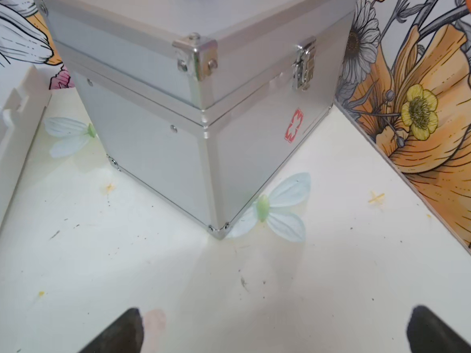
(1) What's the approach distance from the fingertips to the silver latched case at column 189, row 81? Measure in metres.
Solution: The silver latched case at column 189, row 81 is 0.093 m ahead.
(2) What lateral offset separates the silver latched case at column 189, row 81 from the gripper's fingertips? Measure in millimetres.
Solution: Probably 50 mm to the left.
